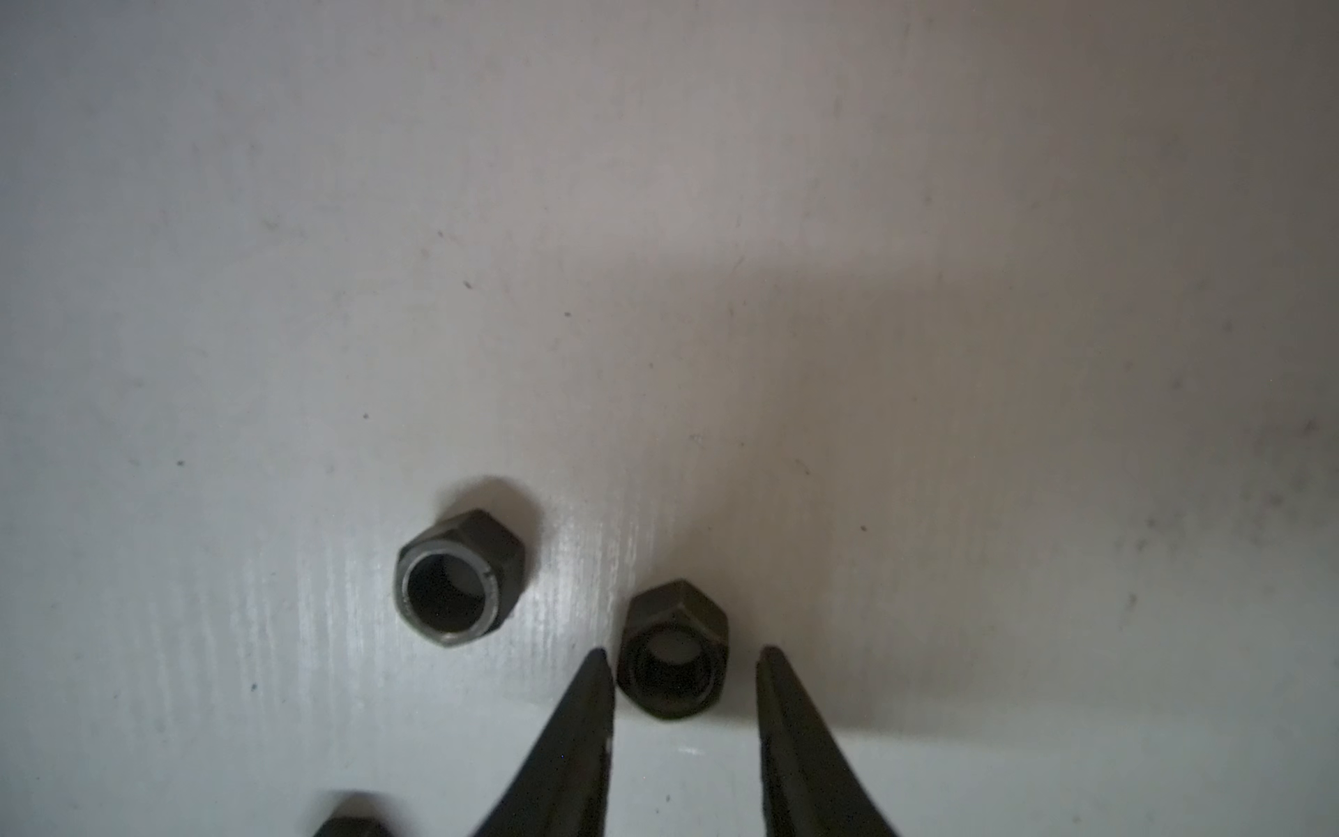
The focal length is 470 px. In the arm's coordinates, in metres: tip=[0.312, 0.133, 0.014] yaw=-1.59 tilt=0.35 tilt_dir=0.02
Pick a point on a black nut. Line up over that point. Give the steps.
Black nut: pixel (676, 629)
Going straight down, the gripper lands at: (684, 677)
Gap right in the image ~ -0.001 m
Gap up in the image ~ 0.012 m
Image right, in the arm's axes = (cos(yaw), sin(yaw)) = (cos(-1.59), sin(-1.59)) = (-0.019, -1.000)
Image up, in the arm's axes = (-sin(yaw), cos(yaw)) = (1.000, -0.019)
Move = gap right * image right + gap up * image up = -0.001 * (-0.019, -1.000) + 0.012 * (1.000, -0.019) = (0.012, 0.001) m
New position = tip + move = (0.312, 0.133) + (0.012, 0.001) = (0.324, 0.134) m
Length of the move = sqrt(0.012**2 + 0.001**2) = 0.012 m
Lined up before moving (within 0.02 m)? 0.012 < 0.02, so yes
